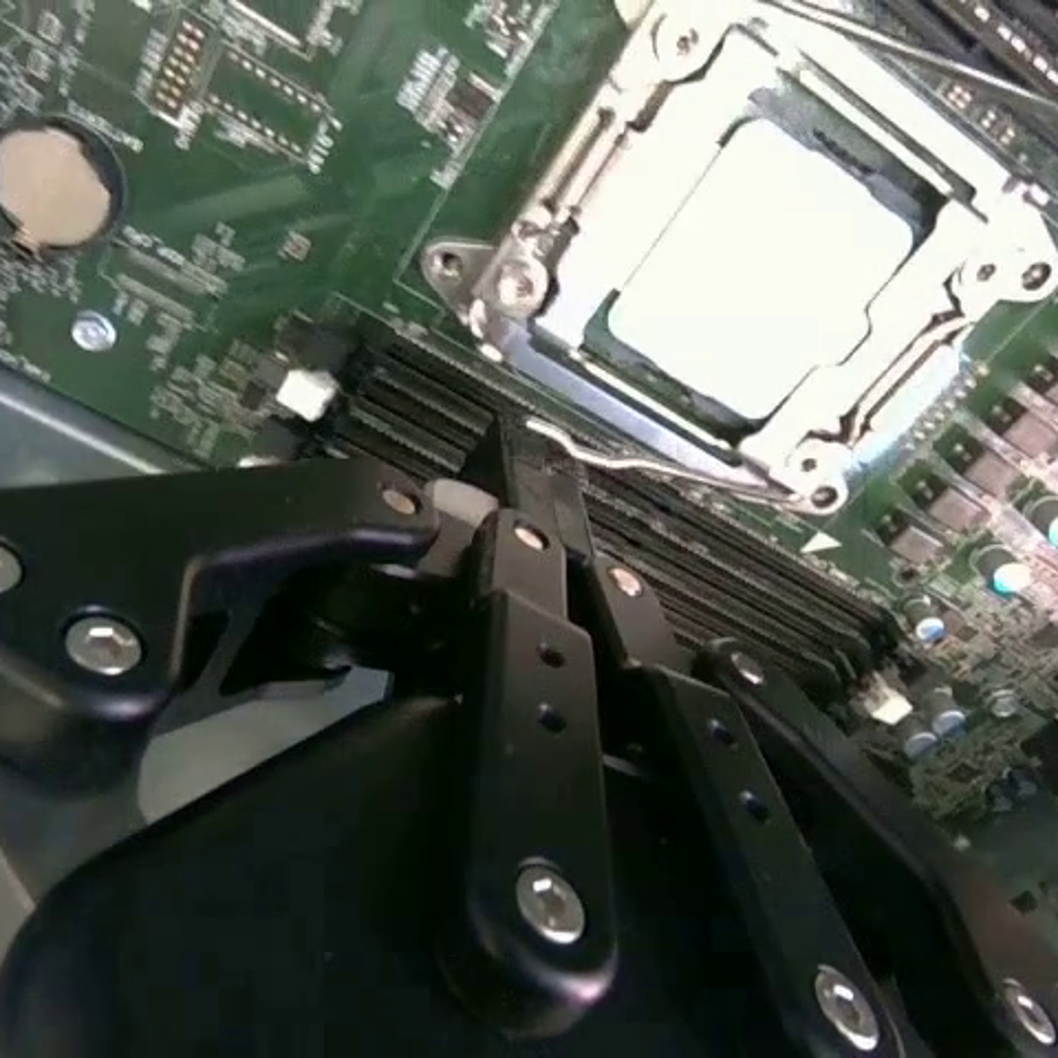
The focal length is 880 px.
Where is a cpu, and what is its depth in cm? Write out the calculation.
Position in the image: (763, 252)
Opposite edges: (688, 386), (844, 170)
Size in the image = √((844 − 688)² + (386 − 170)²) = 266 px
Actual size ≈ 4.4 cm
Depth = focal length × actual size ÷ size in the image = 880 × 4.4 ÷ 266 = 14.6 cm
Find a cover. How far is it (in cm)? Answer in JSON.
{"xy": [895, 364], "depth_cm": 16.5}
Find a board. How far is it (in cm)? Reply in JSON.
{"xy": [247, 199], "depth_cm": 15.5}
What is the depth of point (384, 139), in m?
0.150
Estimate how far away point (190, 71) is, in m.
0.144
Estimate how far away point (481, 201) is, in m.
0.155
